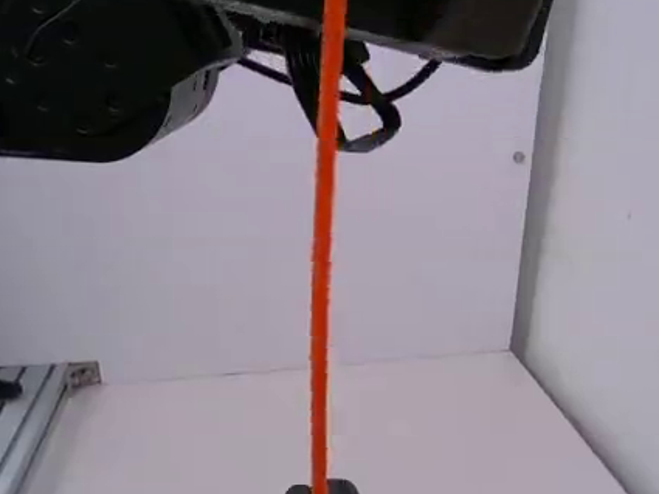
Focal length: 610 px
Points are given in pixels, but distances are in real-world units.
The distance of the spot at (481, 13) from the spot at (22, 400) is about 81.5cm.
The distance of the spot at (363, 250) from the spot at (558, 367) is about 31.6cm.
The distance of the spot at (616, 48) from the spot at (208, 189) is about 50.7cm.
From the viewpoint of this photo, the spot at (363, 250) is 84.6cm away.
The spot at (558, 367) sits 83.5cm from the camera.
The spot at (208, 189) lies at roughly 78.8cm from the camera.
